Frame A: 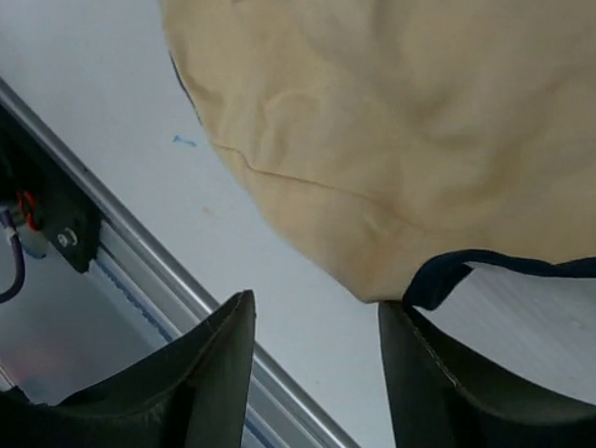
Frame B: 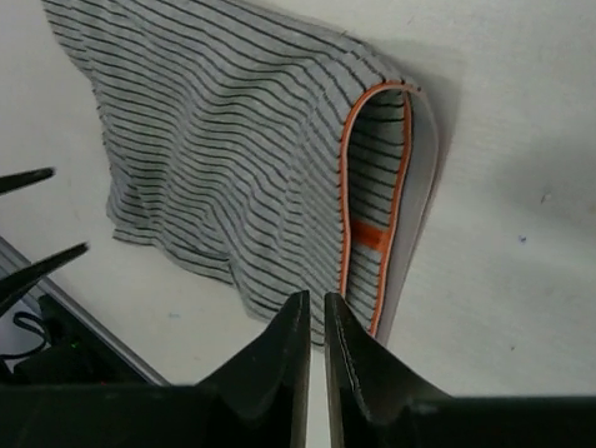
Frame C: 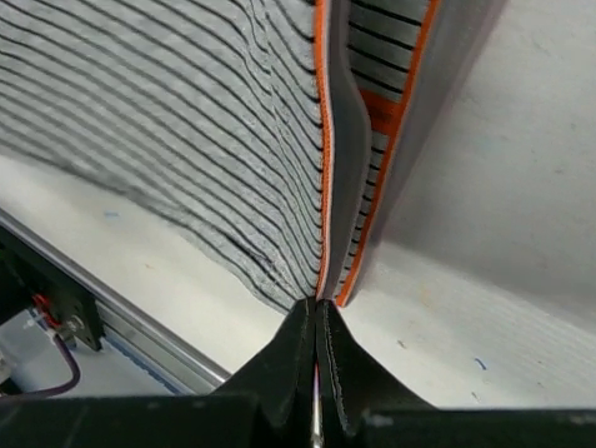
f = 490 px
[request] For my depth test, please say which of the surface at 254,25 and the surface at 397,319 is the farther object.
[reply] The surface at 397,319
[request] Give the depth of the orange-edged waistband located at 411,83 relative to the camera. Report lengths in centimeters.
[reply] Approximately 12.7 centimetres
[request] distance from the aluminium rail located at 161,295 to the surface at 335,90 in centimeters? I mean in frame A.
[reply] Approximately 19.9 centimetres
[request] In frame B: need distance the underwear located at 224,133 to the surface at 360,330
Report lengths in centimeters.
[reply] Approximately 17.9 centimetres
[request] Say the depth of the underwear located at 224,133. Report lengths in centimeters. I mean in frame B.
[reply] Approximately 26.0 centimetres
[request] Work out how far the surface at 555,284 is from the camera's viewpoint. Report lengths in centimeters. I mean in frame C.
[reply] Approximately 14.0 centimetres
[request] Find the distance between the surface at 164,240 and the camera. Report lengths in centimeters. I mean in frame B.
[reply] Approximately 34.7 centimetres
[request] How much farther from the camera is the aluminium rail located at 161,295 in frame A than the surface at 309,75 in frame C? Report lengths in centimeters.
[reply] 18.7 centimetres
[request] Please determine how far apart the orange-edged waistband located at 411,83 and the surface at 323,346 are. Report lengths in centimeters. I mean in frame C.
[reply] Approximately 7.2 centimetres
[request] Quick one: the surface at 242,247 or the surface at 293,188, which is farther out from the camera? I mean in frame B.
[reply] The surface at 242,247
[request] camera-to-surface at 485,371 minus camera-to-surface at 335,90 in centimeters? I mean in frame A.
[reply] Approximately -8.3 centimetres
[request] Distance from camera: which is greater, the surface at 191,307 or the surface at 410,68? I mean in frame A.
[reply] The surface at 191,307
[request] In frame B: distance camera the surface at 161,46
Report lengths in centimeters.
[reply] Approximately 26.4 centimetres
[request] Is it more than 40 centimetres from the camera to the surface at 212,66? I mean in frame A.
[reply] No
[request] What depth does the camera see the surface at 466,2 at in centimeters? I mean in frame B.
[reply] Approximately 16.1 centimetres
